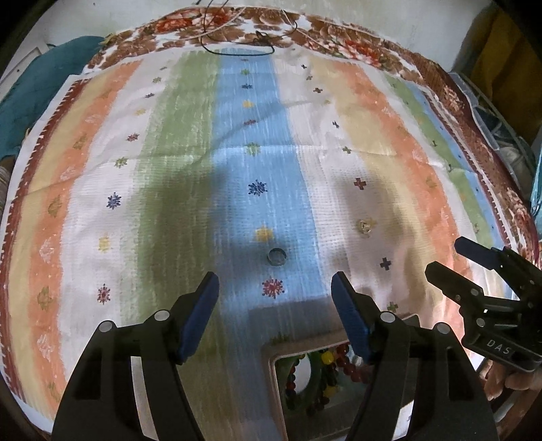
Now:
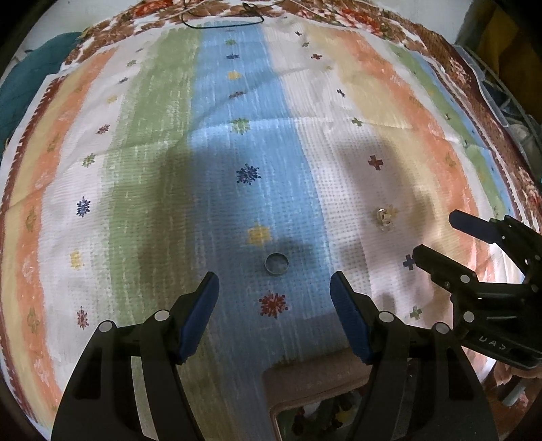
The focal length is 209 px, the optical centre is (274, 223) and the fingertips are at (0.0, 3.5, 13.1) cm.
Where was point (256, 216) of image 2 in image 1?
[263, 220]
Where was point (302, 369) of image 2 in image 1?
[296, 346]
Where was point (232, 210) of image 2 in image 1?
[244, 214]
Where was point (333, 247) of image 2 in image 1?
[321, 247]
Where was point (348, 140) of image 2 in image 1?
[338, 165]
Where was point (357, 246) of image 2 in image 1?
[340, 247]
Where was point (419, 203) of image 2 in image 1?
[397, 217]
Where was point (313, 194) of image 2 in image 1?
[307, 206]
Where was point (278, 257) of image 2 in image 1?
[278, 251]
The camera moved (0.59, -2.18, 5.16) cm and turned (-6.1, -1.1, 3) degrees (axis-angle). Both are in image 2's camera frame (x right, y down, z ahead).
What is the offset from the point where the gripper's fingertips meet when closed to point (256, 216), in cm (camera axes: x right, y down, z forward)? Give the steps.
Same point in image 1: (263, 220)
Lens distortion: small
Without the rotation = (263, 220) rotated by (6.1, 1.1, -3) degrees = (266, 198)
Disparity in y = 198 - 216 = -18 px
Pixels from centre = 198 - 223 = -25 px
Depth = (focal length * move down - pixels from centre * move ahead) / disparity = (209 * (-2.18) - (-25) * 5.16) / (-18) = (-455.62 - (-129)) / (-18) = -326.62 / (-18) = 18.1 cm
Right of the camera = (x - centre x) * depth / focal length = (256 - 274) * 18.1 / 209 = -1.6 cm
Down from the camera = (y - centre y) * depth / focal length = (216 - 223) * 18.1 / 209 = -0.6 cm
From the fingertips = (right, down, depth) - fingertips = (-1.6, -0.6, 18.1) - (0.0, 3.5, 13.1) = (-1.6, -4.1, 5.0) cm
Would closing now pinch that exact spot? no
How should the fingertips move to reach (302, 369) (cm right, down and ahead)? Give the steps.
Same point in image 1: (296, 346)
Lens distortion: too large to triangulate
Estimated depth ≈ 13.3 cm
Right of the camera ≈ 2.2 cm
Down from the camera ≈ 11.4 cm
From the fingertips = (right, down, depth) - fingertips = (2.2, 11.4, 13.3) - (0.0, 3.5, 13.1) = (2.2, 7.9, 0.2) cm
Would closing now pinch that exact spot? no
